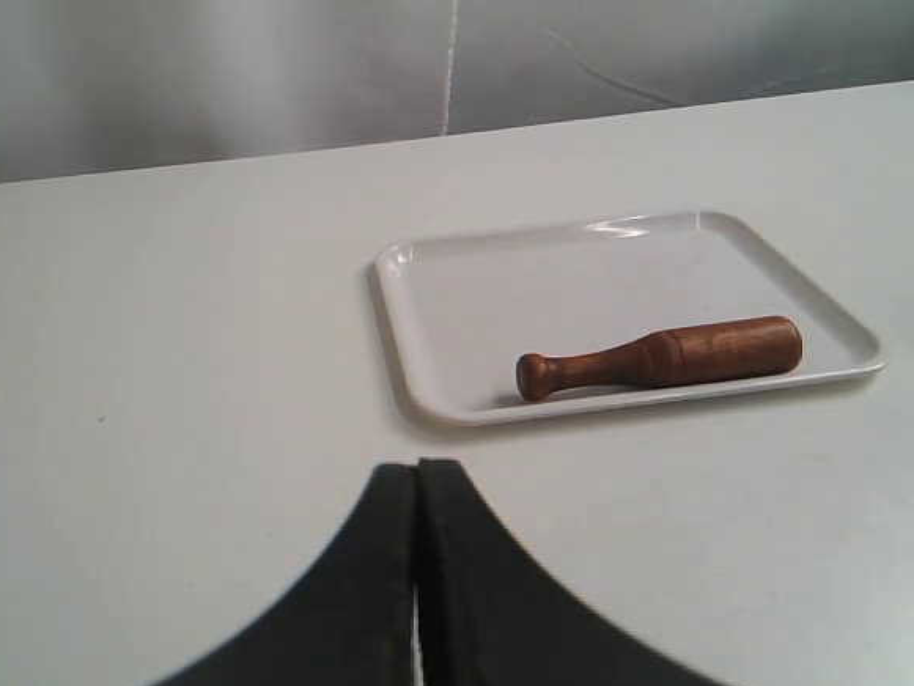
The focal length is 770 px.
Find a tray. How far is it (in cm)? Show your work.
Location: (444, 299)
Edges: (394, 338), (824, 291)
Apparent size = sqrt((824 - 394)^2 + (338 - 291)^2) = 433 px
True size: about 25.1 cm
Distance = focal length * true size / apparent size = 770 * 25.1 / 433 = 44.6 cm
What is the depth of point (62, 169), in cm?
68.4
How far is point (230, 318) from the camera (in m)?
0.488
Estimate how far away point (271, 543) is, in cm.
35.6
